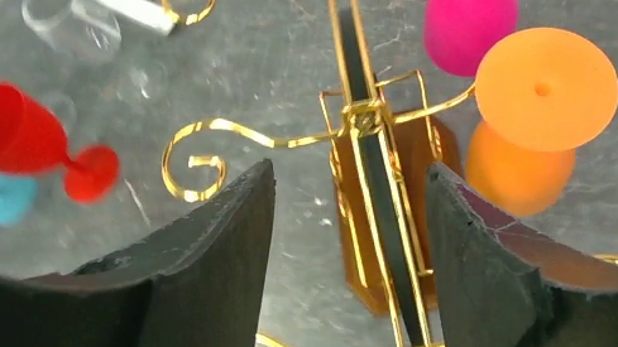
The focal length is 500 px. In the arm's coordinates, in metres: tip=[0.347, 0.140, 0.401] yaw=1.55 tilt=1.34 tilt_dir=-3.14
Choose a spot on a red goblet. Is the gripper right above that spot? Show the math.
Red goblet: at (32, 149)
Where the gripper would land: (374, 254)
Gap right in the picture ≈ -0.338 m
Gap up in the picture ≈ 0.134 m
Picture right, in the arm's axes = (cos(yaw), sin(yaw)) = (cos(1.55), sin(1.55)) = (0.021, 1.000)
Picture up, in the arm's axes = (-sin(yaw), cos(yaw)) = (-1.000, 0.021)
Move = gap right × picture right + gap up × picture up = -0.338 × (0.021, 1.000) + 0.134 × (-1.000, 0.021) = (-0.141, -0.335) m
Target = tip + move = (0.347, 0.140) + (-0.141, -0.335) = (0.206, -0.195) m
Length of the move = √((-0.141)² + (-0.335)²) = 0.363 m
Lined up (within 0.02 m)? 0.363 ≥ 0.02, so no
